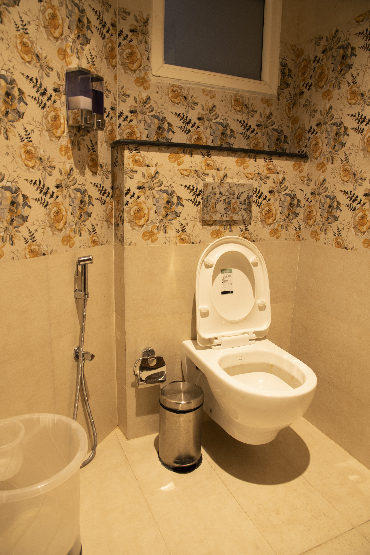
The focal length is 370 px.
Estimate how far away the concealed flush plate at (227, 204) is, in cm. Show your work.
Opposite edges: (202, 202), (252, 202)
True span ≈ 21.1 cm
Span in the image = 252 − 202 = 50 px
Distance = focal length × true span ÷ span in the image = 370 × 21.1 ÷ 50 = 156.1 cm
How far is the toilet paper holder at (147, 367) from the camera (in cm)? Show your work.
Opposite edges: (148, 347), (148, 387)
True span ≈ 16.3 cm
Span in the image = 387 − 347 = 40 px
Distance = focal length × true span ÷ span in the image = 370 × 16.3 ÷ 40 = 150.8 cm
